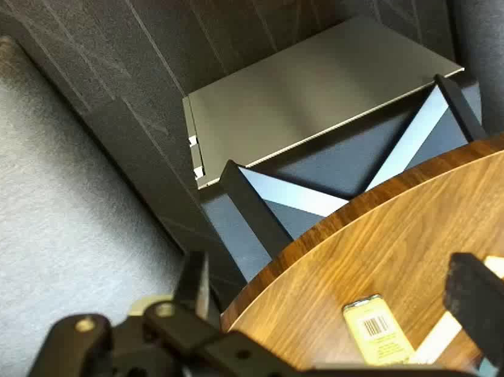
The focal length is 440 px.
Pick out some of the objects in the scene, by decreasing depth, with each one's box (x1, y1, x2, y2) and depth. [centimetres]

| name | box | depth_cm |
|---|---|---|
| white strip | [240, 168, 348, 217] | 86.4 |
| yellow box | [342, 294, 414, 366] | 40.0 |

